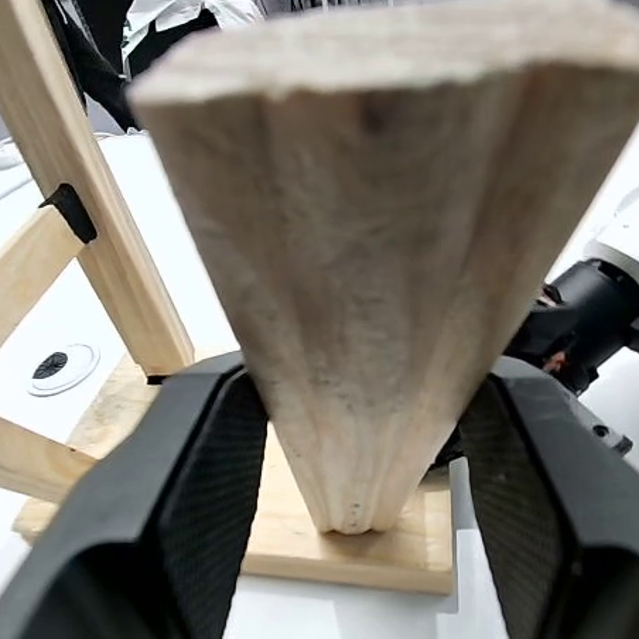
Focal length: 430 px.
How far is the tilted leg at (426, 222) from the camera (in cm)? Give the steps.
Real size ≈ 5.1 cm
Edges: (225, 311), (634, 131)
Size in the image = √((634 - 225)² + (311 - 131)²) = 447 px
Depth = focal length · real size / size in the image = 430 · 5.1 / 447 = 4.9 cm
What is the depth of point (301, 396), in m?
0.076
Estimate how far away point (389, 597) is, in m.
0.186
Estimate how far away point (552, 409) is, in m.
0.064
